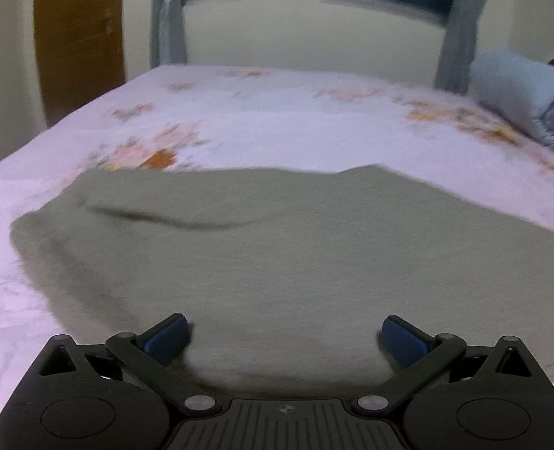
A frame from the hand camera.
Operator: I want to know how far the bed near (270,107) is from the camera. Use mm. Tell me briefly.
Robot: The camera depth at the bed near (270,107) is 563mm.
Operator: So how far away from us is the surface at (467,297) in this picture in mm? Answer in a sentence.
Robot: Seen from the camera, the surface at (467,297) lies at a depth of 188mm.
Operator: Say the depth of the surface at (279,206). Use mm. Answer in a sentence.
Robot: The z-distance from the camera to the surface at (279,206) is 258mm.
